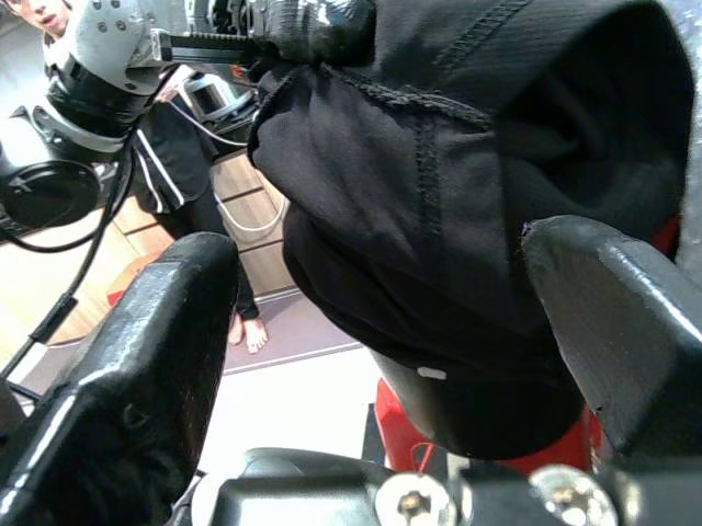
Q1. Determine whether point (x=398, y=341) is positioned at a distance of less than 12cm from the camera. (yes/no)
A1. No

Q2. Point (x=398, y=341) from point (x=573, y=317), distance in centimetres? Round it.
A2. Roughly 20cm

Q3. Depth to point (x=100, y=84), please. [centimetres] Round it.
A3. Roughly 27cm

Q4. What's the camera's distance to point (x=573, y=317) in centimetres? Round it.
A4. Roughly 8cm

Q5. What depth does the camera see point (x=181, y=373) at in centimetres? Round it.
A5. Roughly 6cm

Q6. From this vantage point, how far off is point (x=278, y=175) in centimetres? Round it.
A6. Roughly 20cm

